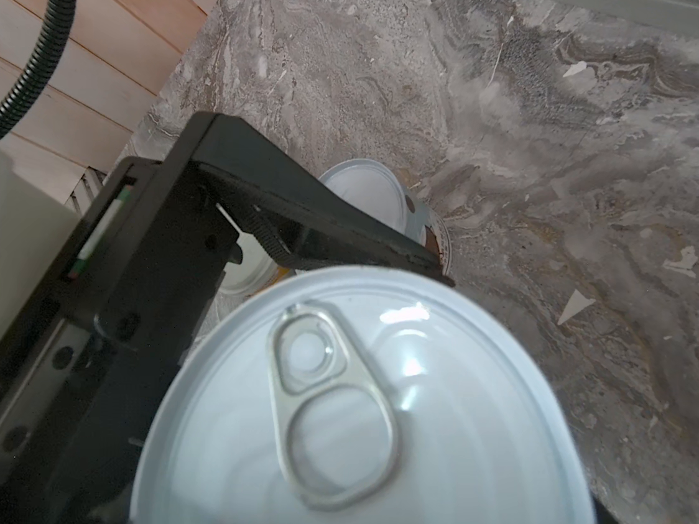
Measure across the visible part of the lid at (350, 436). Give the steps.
Physical size ≈ 7.4 cm
Endpoints: (148, 436), (569, 436)
Size in the image = 569 - 148 = 421 px
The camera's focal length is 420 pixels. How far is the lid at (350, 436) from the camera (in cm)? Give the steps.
Depth = focal length * physical size / size in the image = 420 * 7.4 / 421 = 7.4 cm
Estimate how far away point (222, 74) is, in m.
0.48
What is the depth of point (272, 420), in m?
0.08
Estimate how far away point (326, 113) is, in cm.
35.9
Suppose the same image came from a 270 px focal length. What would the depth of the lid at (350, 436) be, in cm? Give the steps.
Depth = focal length * physical size / size in the image = 270 * 7.4 / 421 = 4.7 cm
